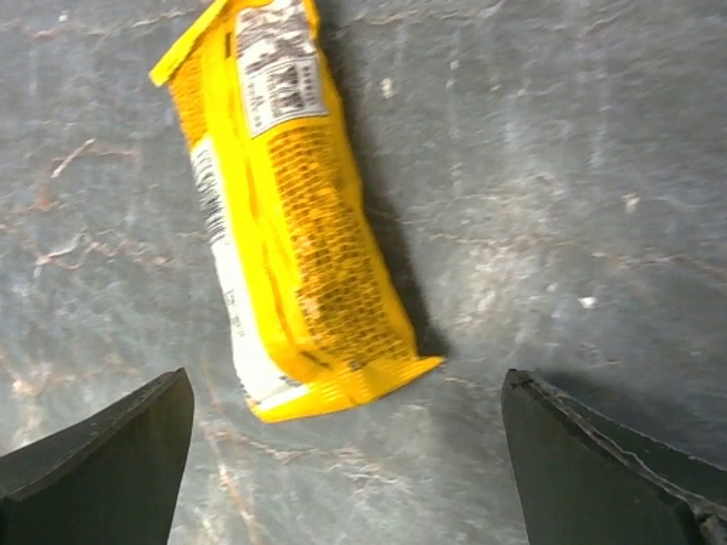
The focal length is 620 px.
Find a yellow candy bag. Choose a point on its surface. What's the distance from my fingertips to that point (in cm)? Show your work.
Where the fingertips would meet: pixel (345, 383), depth: about 15.0 cm
Yellow candy bag: pixel (322, 332), depth: about 16.1 cm
Ahead = object depth - fingertip depth = 16.1 - 15.0 = 1.1 cm
Right of the fingertips: about -0.6 cm
Down from the fingertips: about -1.2 cm
Total distance = sqrt(ahead^2 + right^2 + down^2) = sqrt(1.1^2 + (-0.6)^2 + (-1.2)^2) = 1.7 cm
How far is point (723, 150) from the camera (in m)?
0.13
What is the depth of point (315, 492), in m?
0.19
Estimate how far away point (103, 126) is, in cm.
24.6
